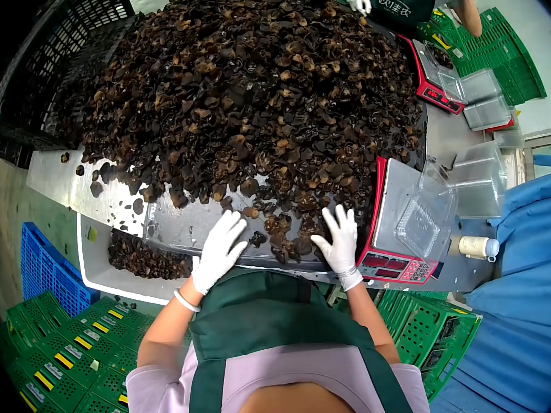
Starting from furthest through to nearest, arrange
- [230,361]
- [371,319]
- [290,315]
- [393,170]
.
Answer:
[393,170]
[371,319]
[290,315]
[230,361]

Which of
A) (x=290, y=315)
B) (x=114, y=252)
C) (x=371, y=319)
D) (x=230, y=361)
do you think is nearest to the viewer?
(x=230, y=361)

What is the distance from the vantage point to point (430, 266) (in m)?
0.499

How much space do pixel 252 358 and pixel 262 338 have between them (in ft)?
0.085

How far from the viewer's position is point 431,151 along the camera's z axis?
587 millimetres

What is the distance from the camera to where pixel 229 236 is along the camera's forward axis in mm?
446

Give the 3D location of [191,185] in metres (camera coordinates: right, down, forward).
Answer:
(-0.194, -0.050, 0.462)

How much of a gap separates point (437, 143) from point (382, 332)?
694 millimetres

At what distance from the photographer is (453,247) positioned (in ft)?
1.984

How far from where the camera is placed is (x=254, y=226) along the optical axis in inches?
19.65

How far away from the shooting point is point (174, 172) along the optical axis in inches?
17.79

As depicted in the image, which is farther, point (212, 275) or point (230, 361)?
point (212, 275)

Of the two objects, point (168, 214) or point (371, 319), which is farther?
point (168, 214)

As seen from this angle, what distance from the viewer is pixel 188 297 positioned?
39.0cm

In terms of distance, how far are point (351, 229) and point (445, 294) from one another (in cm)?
86.1

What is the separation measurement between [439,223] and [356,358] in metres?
0.460

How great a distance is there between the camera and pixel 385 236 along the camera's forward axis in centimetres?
43.4

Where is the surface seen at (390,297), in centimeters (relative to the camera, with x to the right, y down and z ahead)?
(48.6, 38.7, 74.9)

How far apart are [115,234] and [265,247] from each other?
2.897ft

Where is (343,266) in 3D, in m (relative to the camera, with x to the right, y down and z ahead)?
(0.149, 0.131, 0.436)

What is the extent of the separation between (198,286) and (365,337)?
0.333 meters

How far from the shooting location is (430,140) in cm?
59.4

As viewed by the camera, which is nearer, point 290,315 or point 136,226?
point 290,315
